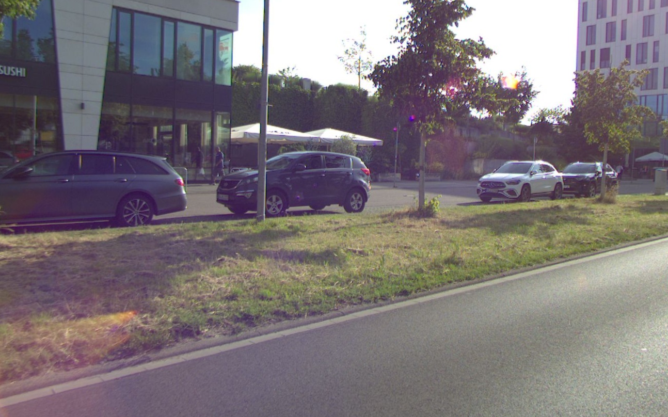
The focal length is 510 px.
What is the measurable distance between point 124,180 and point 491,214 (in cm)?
884

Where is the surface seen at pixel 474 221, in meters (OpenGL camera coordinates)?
(3.34, -0.28, -12.29)

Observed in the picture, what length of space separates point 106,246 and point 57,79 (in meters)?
14.2

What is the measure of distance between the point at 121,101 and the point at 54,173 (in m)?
12.5

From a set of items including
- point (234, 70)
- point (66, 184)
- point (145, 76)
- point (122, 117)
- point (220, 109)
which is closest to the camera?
point (66, 184)

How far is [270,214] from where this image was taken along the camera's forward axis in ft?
39.8

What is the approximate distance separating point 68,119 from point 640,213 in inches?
770

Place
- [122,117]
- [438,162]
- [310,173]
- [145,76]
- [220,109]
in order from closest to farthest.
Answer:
[310,173]
[145,76]
[220,109]
[122,117]
[438,162]

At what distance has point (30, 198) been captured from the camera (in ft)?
29.2

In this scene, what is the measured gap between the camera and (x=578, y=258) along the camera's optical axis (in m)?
8.47

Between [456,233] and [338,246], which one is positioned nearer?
[338,246]

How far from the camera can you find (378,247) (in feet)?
27.4

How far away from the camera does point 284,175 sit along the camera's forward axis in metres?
12.3

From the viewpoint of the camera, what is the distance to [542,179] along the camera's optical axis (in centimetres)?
1990

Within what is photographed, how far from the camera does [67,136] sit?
19.2 m

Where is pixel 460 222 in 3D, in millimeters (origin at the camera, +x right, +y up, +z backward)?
(2864, -305, -11695)

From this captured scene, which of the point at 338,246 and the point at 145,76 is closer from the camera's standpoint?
the point at 338,246

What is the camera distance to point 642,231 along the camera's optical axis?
1137 cm

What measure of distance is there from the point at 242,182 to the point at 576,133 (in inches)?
1662

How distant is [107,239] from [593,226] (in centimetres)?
986

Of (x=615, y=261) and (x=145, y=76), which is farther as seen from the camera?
(x=145, y=76)

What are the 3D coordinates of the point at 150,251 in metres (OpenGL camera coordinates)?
(-2.61, -0.58, -7.37)

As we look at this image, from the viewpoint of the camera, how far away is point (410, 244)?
28.5ft
